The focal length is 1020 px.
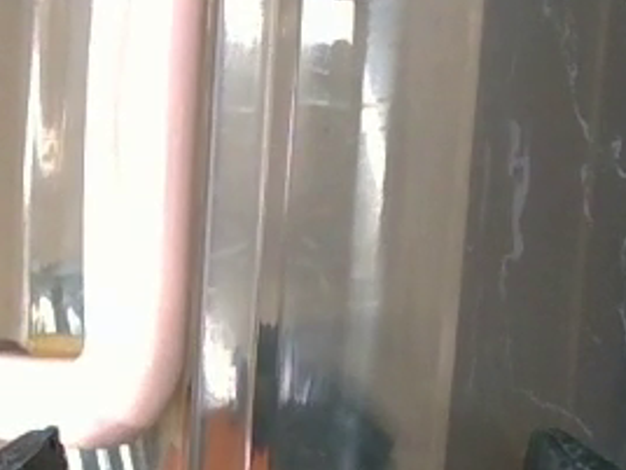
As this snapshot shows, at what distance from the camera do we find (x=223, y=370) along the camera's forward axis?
14.1 centimetres

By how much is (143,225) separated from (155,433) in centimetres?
3.1

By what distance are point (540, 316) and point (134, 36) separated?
7.0 centimetres

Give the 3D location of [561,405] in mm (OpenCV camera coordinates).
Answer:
(39, 27, 156)

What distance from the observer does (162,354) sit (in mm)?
142

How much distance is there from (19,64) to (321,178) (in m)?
0.06

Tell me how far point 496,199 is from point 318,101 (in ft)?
0.09

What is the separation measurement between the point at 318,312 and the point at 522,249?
3.1 centimetres

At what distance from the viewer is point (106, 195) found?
0.476 ft

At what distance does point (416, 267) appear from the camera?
13.2cm

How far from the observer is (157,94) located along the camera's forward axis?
0.14 metres

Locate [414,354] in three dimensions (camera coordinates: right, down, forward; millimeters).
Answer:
(13, 16, 133)

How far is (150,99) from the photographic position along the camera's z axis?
0.14 m

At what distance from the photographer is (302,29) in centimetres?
13.3

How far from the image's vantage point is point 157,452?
5.85 inches

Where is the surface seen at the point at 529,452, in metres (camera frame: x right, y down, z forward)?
(0.030, 0.030, 0.139)

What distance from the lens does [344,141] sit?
13.1cm

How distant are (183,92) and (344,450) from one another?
53mm
